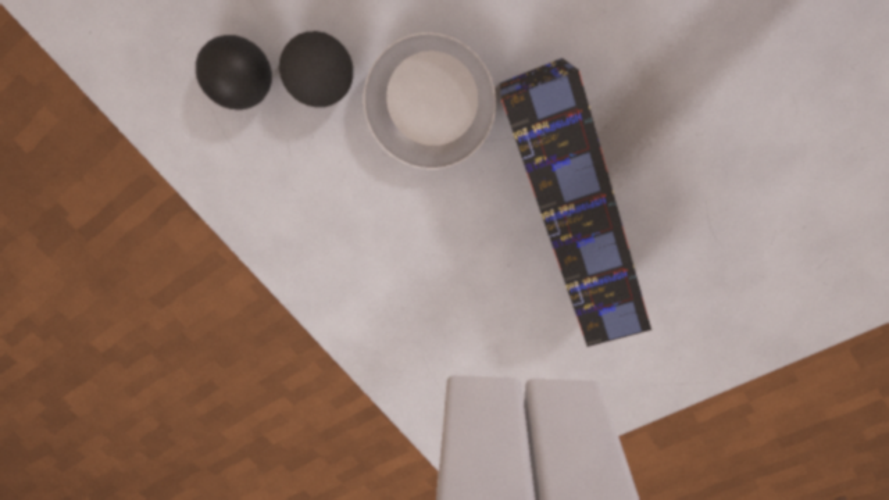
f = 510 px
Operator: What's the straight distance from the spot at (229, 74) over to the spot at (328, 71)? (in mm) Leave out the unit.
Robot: 74
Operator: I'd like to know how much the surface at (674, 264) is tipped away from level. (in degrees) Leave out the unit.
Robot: 0
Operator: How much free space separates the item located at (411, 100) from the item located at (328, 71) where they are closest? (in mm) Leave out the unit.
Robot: 10
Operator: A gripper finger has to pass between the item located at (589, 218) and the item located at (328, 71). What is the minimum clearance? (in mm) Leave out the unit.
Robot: 115
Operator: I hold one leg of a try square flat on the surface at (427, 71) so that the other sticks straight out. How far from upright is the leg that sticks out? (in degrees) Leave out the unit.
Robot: 0
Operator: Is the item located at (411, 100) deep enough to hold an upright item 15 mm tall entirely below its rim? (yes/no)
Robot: yes
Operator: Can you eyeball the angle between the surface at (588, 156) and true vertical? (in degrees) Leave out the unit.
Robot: 90
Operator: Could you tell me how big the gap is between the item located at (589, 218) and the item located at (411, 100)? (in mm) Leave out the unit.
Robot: 4
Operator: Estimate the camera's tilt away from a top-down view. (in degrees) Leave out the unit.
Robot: 26
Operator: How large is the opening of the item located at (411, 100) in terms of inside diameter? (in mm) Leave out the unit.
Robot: 102
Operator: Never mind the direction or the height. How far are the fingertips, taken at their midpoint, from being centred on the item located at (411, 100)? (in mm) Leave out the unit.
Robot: 55
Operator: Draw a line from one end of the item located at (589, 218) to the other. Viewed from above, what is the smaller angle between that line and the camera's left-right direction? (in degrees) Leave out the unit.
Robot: 68
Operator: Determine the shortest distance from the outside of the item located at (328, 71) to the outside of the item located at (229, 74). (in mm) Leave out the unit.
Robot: 11
